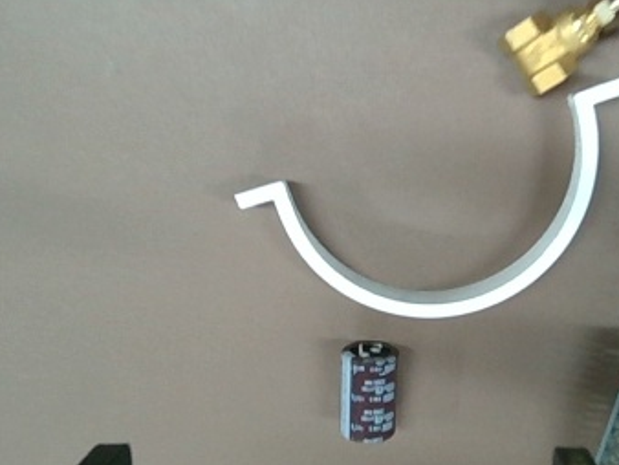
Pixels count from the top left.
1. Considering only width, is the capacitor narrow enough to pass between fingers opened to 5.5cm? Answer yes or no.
yes
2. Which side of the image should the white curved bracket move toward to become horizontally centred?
left
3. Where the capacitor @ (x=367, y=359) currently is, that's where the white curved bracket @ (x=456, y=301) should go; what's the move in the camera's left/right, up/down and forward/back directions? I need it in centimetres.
left 4.5cm, then down 3.0cm, then forward 0.4cm
